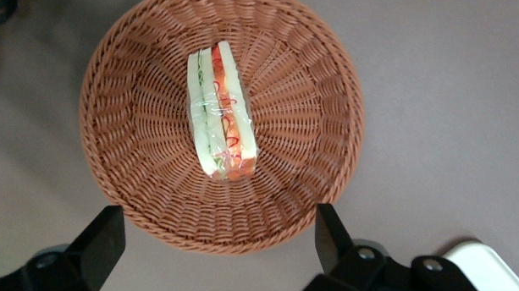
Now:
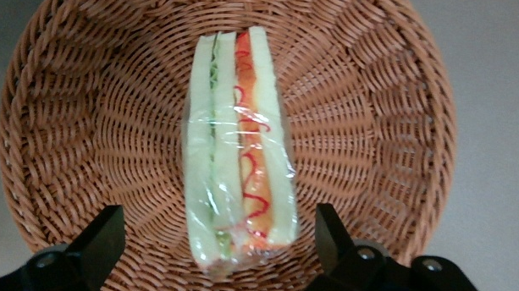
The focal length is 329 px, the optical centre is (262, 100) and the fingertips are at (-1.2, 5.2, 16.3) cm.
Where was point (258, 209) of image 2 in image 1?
[233, 142]
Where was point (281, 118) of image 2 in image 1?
[243, 94]
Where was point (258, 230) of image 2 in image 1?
[235, 153]
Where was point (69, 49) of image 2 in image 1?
[111, 79]
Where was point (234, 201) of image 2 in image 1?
[220, 141]
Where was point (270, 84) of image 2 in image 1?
[235, 76]
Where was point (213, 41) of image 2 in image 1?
[197, 56]
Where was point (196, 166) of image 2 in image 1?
[197, 127]
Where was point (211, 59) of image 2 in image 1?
[198, 68]
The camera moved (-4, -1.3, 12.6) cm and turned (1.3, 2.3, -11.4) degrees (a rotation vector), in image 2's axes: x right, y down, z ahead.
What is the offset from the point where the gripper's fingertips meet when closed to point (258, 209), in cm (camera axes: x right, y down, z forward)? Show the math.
Match in image 1: (233, 142)
Lens distortion: small
With the camera's turn undone = (233, 142) rotated by (-1.3, -2.3, 11.4) degrees = (211, 142)
Shift in y = 142 - 209 = -67 px
Pixels from centre = 142 - 100 = 42 px
Depth = (focal length * move down - pixels from centre * move ahead) / shift = (329 * (-1.3) - 42 * 12.6) / (-67) = (-427.7 - 529.2) / (-67) = -956.9 / (-67) = 14.3 cm
Right of the camera = (x - centre x) * depth / focal length = (258 - 262) * 14.3 / 329 = -0.2 cm
Down from the camera = (y - centre y) * depth / focal length = (209 - 100) * 14.3 / 329 = 4.7 cm
Offset = (right, down, depth) - fingertips = (-0.2, 4.7, 14.3) - (-1.2, 5.2, 16.3) = (1.0, -0.5, -2.0) cm
Between the fingers? yes
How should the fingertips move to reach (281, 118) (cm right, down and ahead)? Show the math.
Match in image 1: (243, 94)
Lens distortion: small
With the camera's turn undone = (243, 94) rotated by (-1.3, -2.3, 11.4) degrees = (231, 96)
Shift in x = 231 - 281 = -50 px
Pixels from centre = 231 - 262 = -31 px
Depth = (focal length * move right - pixels from centre * move ahead) / shift = (329 * (-4) - (-31) * 12.6) / (-50) = (-1316 - (-390.6)) / (-50) = -925.4 / (-50) = 18.5 cm
Right of the camera = (x - centre x) * depth / focal length = (281 - 262) * 18.5 / 329 = 1.1 cm
Down from the camera = (y - centre y) * depth / focal length = (118 - 100) * 18.5 / 329 = 1.0 cm
Offset = (right, down, depth) - fingertips = (1.1, 1.0, 18.5) - (-1.2, 5.2, 16.3) = (2.3, -4.2, 2.2) cm
Between the fingers? no
